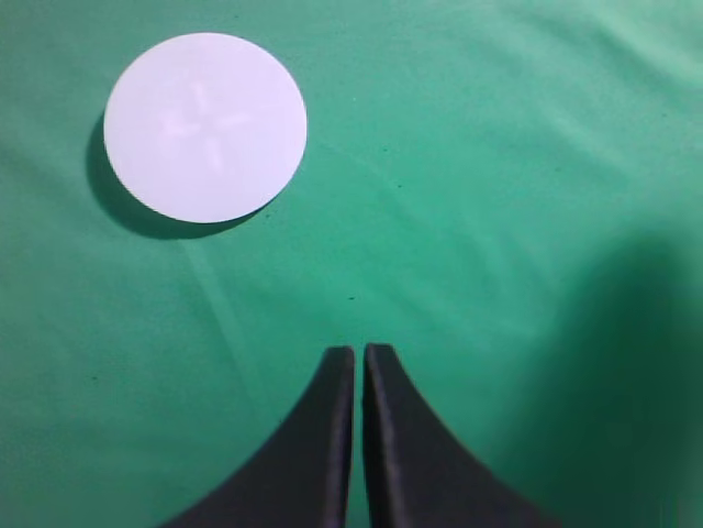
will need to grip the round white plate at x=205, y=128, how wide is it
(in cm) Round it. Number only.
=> 12
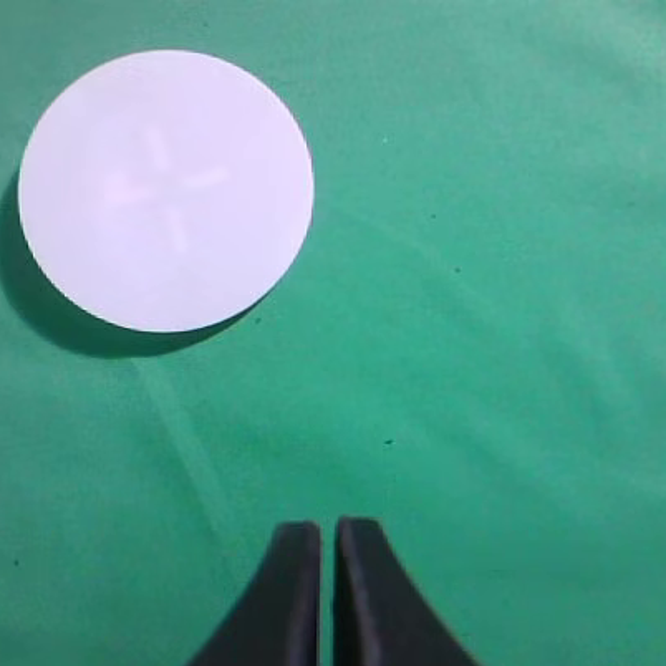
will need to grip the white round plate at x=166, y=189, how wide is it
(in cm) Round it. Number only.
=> 12
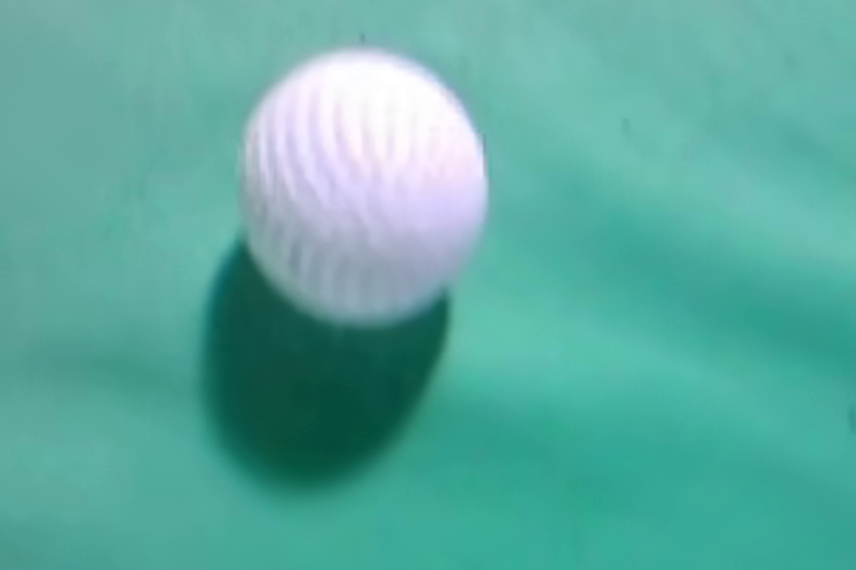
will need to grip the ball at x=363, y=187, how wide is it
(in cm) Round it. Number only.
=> 4
